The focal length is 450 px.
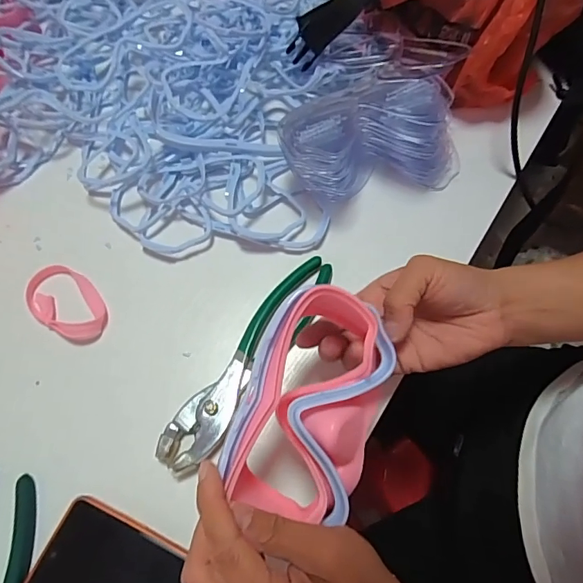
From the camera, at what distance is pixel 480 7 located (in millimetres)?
390

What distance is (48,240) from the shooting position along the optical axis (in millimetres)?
420

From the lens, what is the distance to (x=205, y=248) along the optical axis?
0.41 metres

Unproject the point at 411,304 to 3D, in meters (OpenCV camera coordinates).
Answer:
(0.077, 0.008, 0.288)

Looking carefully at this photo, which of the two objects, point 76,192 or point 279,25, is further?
point 279,25

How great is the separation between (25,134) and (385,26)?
1.271 ft

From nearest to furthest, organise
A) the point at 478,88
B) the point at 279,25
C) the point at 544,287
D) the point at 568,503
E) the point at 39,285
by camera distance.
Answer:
1. the point at 544,287
2. the point at 568,503
3. the point at 39,285
4. the point at 478,88
5. the point at 279,25

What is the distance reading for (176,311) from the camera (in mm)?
386

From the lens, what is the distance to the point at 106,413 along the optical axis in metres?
0.35

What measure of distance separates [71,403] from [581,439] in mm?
417

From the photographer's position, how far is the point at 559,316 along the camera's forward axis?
0.31 meters

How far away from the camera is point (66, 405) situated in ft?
1.17

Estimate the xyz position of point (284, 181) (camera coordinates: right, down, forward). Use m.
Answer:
(-0.006, -0.105, 0.431)

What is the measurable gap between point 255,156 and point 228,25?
16.2cm

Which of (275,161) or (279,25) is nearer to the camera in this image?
(275,161)

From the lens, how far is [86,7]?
1.708ft

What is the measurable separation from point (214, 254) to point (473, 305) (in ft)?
0.73

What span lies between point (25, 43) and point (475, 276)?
502mm

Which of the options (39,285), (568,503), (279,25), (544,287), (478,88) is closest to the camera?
(544,287)

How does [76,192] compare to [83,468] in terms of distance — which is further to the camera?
[76,192]

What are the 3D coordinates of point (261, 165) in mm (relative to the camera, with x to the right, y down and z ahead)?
(-29, -122, 435)

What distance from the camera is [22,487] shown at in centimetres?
32.5

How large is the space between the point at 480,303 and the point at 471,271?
0.02m
